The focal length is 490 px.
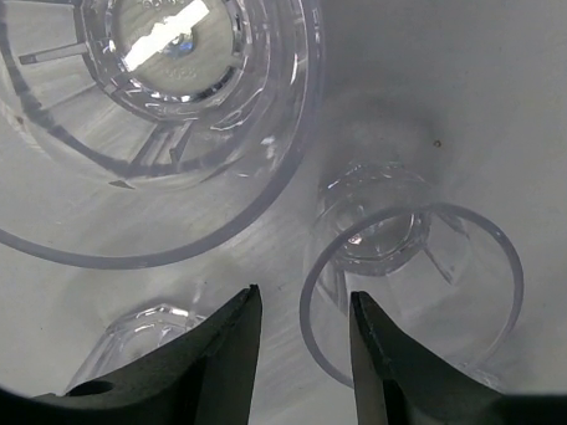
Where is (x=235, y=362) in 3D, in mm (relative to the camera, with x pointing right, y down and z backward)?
(-11, 34, -111)

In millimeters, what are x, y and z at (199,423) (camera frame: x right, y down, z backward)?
(-14, 36, -82)

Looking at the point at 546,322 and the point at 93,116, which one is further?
the point at 546,322

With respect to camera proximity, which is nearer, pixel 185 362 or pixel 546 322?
pixel 185 362

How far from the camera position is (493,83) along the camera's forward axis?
0.588 ft

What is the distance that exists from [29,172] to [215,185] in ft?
0.225

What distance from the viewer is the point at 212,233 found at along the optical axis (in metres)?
0.200

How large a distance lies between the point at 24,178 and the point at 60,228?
0.022 metres

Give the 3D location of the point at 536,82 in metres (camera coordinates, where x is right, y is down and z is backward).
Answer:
(0.096, -0.049, -0.179)

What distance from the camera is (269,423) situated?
24.2 cm

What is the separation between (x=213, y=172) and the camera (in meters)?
0.190

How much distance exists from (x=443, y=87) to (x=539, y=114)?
0.135 feet

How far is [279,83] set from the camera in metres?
0.178

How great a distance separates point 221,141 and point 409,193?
7.7 cm

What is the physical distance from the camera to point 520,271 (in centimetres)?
21.1

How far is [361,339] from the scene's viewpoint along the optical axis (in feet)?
0.359

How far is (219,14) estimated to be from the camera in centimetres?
16.9

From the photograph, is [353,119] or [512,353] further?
[512,353]

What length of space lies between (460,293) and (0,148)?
0.640 feet

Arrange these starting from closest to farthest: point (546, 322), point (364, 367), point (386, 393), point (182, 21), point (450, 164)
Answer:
1. point (386, 393)
2. point (364, 367)
3. point (182, 21)
4. point (450, 164)
5. point (546, 322)

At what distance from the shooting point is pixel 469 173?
19.3 centimetres

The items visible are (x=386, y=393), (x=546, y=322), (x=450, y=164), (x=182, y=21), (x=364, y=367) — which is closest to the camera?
(x=386, y=393)

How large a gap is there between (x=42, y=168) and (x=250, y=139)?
3.06 inches
